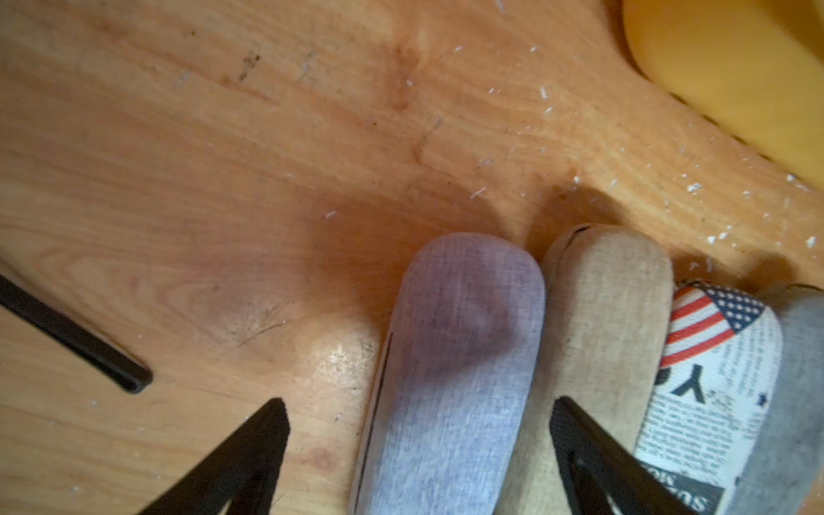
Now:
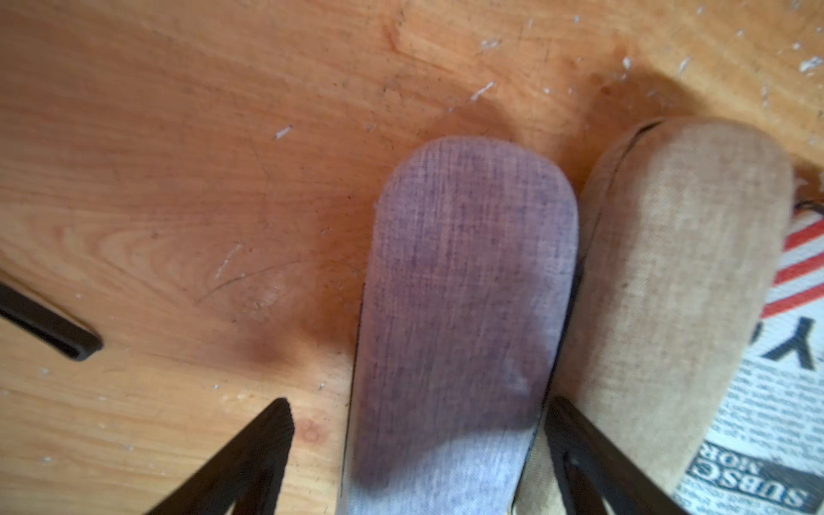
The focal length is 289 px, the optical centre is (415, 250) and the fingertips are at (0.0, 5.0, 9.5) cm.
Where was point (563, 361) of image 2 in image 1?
[530, 396]
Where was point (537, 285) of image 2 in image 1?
[517, 340]
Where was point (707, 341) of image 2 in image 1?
[625, 380]
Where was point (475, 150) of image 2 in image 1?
[477, 246]
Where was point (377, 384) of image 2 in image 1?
[401, 412]
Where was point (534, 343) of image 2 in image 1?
[513, 382]
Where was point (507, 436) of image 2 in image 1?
[491, 457]
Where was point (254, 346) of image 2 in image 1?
[284, 382]
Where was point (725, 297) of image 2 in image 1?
[633, 348]
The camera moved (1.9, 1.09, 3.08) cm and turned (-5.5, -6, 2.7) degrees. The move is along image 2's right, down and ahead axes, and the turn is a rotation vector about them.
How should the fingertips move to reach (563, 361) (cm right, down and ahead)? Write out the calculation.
Match in image 1: (530, 396)
Lens distortion: small
With the camera's turn undone = (530, 396) rotated by (5.5, 6, -2.7) degrees = (567, 363)
Parallax in x = 567 - 563 = 4 px, too small to triangulate
Depth ≈ 9.0 cm
Right of the camera ≈ 4.6 cm
Down from the camera ≈ 3.3 cm
From the fingertips = (right, down, depth) - fingertips = (4.6, 3.3, 9.0) - (0.0, 5.0, 9.5) = (4.6, -1.7, -0.5) cm
Between the fingers? maybe
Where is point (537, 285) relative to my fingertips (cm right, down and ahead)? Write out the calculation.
Match in image 1: (517, 340)
Lens distortion: small, but non-square pixels can throw off triangulation
Depth ≈ 8.1 cm
Right of the camera = (x - centre x) × depth / focal length = (537 - 415) × 8.1 / 289 = 3.4 cm
Down from the camera = (y - centre y) × depth / focal length = (285 - 250) × 8.1 / 289 = 1.0 cm
From the fingertips = (right, down, depth) - fingertips = (3.4, 1.0, 8.1) - (0.0, 5.0, 9.5) = (3.4, -4.0, -1.4) cm
Between the fingers? no
